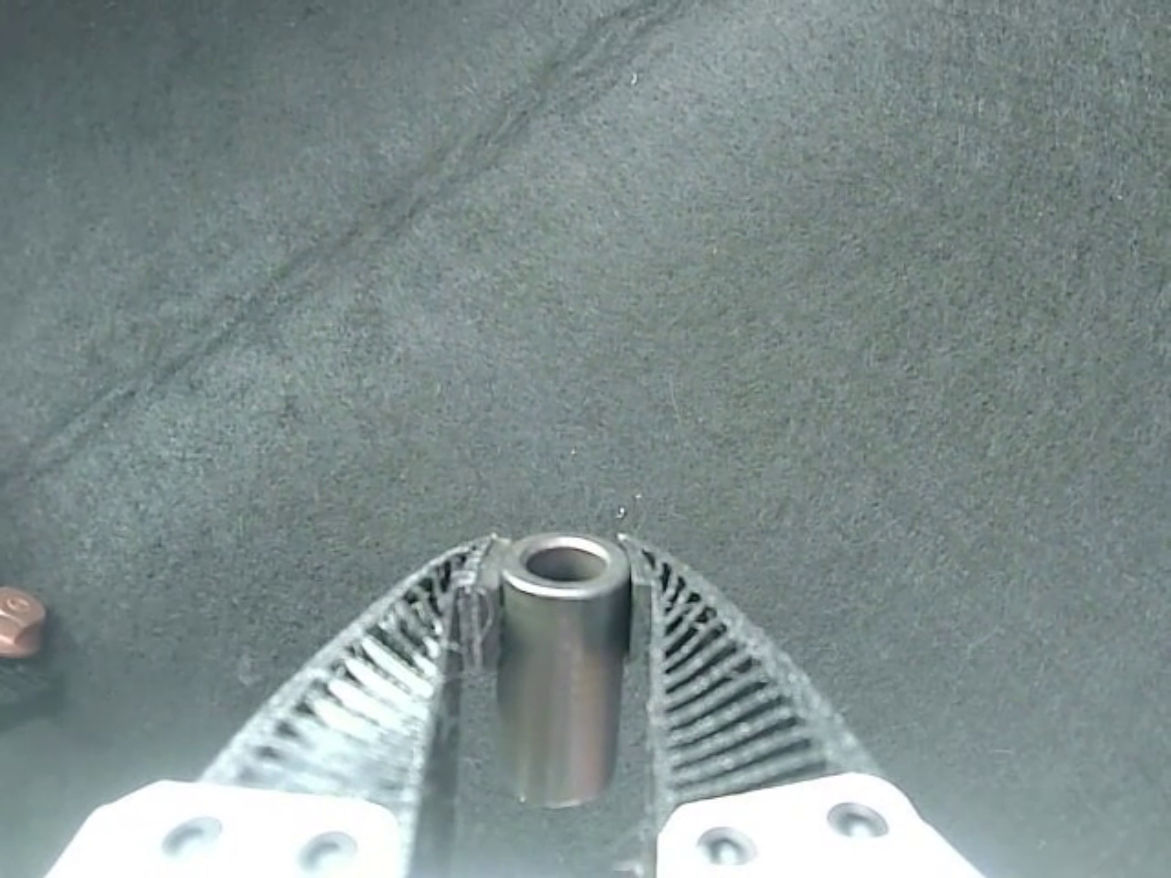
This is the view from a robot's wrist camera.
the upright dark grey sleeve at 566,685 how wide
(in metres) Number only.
0.019
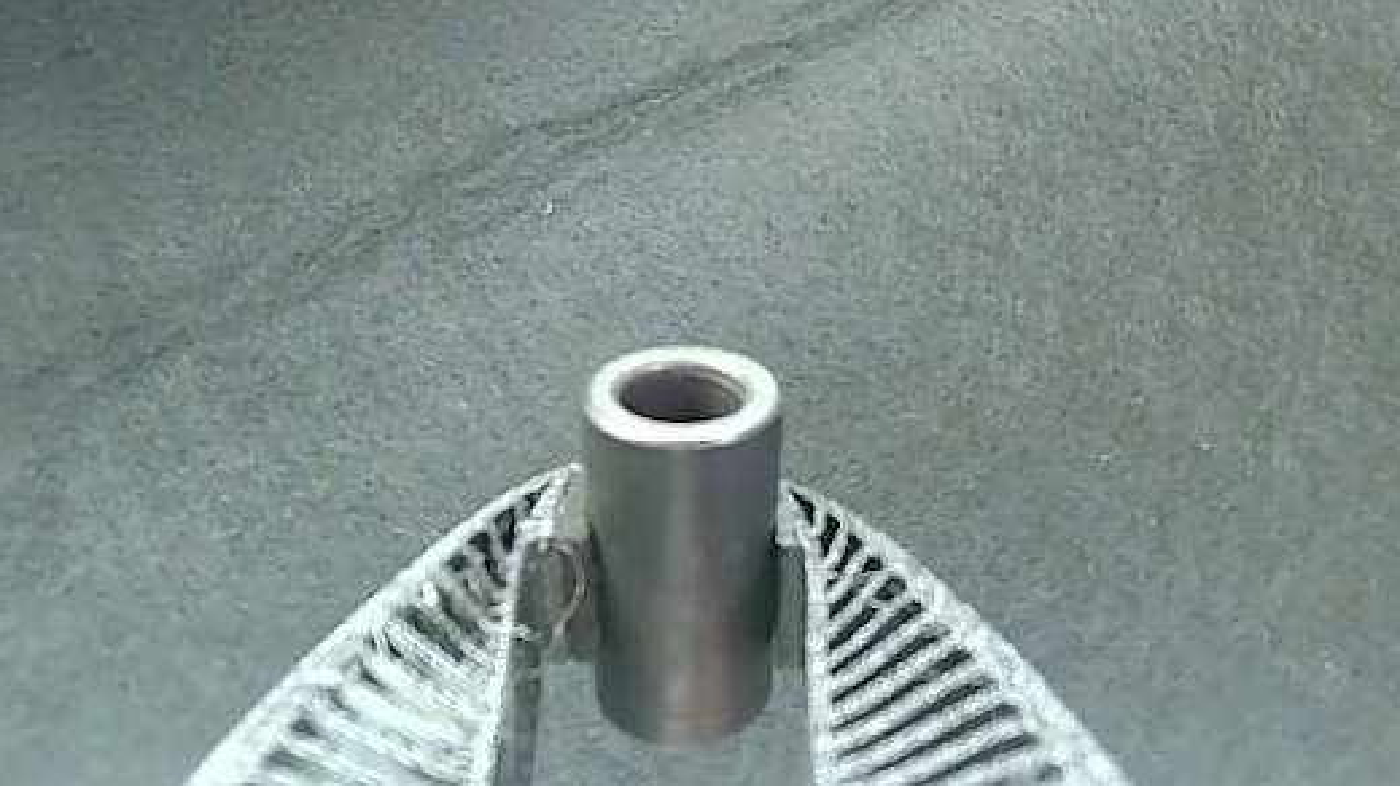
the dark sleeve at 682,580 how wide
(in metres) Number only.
0.018
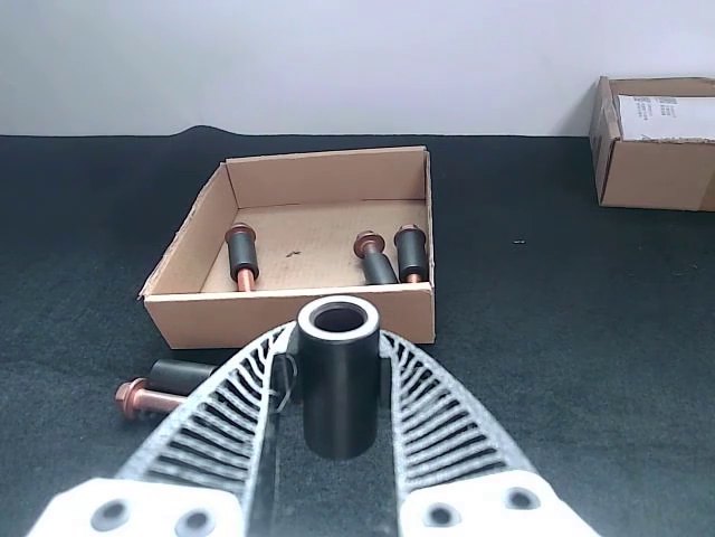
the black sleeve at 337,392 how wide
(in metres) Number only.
0.020
